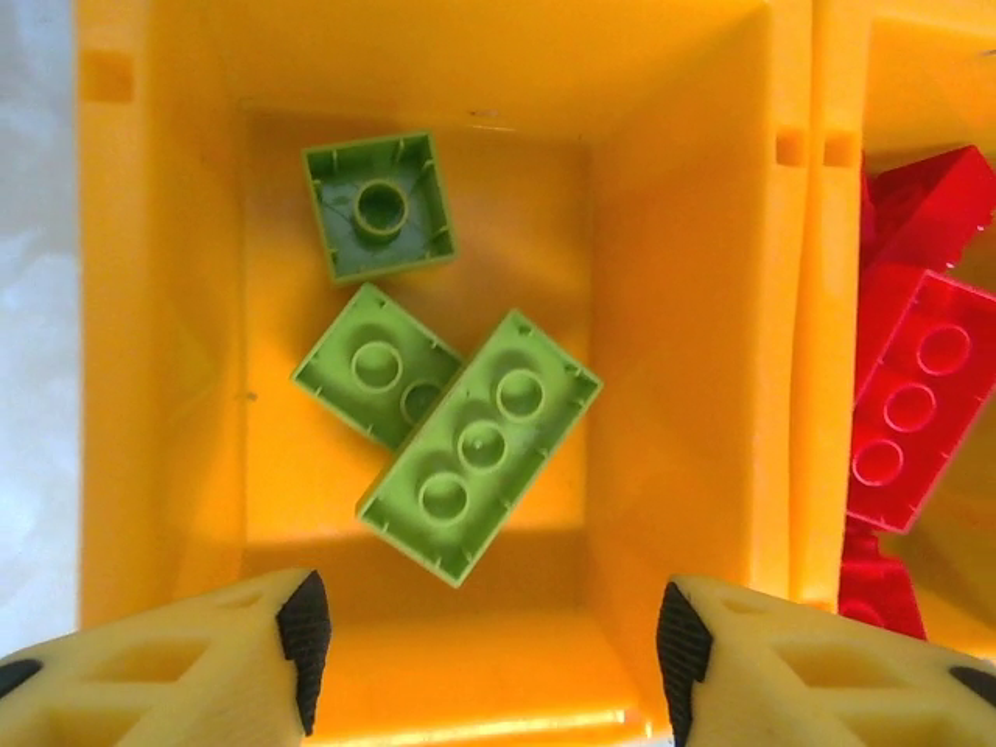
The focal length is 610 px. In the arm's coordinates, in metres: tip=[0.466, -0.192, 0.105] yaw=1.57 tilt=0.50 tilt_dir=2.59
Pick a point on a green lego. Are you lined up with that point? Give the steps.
Green lego: pixel (447, 490)
Spot straight below the gripper: (428, 513)
Offset right in the image ≈ 0.005 m
Offset up in the image ≈ 0.005 m
Image right, in the arm's axes = (cos(yaw), sin(yaw)) = (cos(1.57), sin(1.57)) = (0.001, 1.000)
Image up, in the arm's axes = (-sin(yaw), cos(yaw)) = (-1.000, 0.001)
Move = offset right × image right + offset up × image up = 0.005 × (0.001, 1.000) + 0.005 × (-1.000, 0.001) = (-0.005, 0.005) m
Target = tip + move = (0.466, -0.192) + (-0.005, 0.005) = (0.461, -0.187) m
Distance to move = √((-0.005)² + 0.005²) = 0.007 m
Lined up (within 0.02 m)? 0.007 < 0.02, so yes
